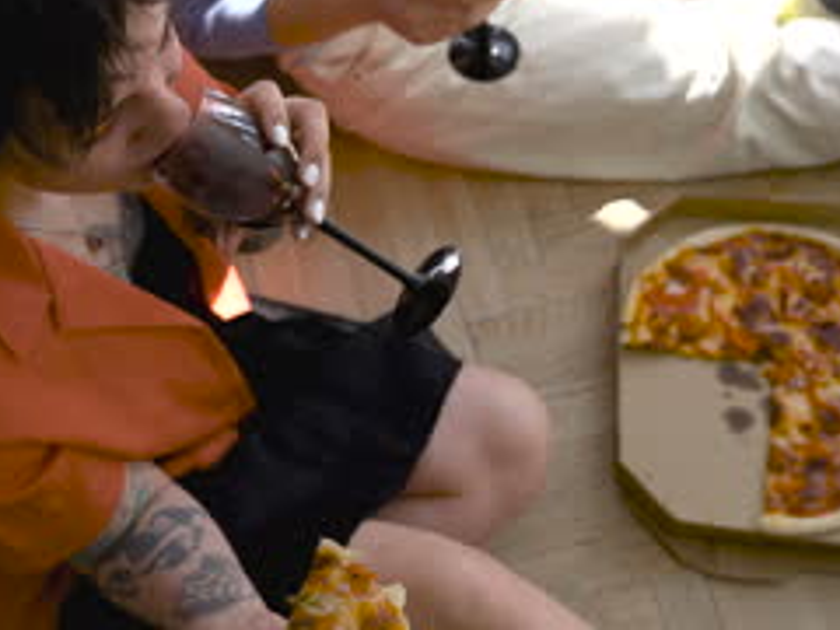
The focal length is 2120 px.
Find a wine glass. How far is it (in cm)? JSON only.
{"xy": [278, 194], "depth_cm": 154.5}
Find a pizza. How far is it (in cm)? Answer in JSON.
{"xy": [803, 358], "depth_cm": 189.5}
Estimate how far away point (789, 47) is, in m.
1.963
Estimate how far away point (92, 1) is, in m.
1.293
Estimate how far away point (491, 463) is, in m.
1.745
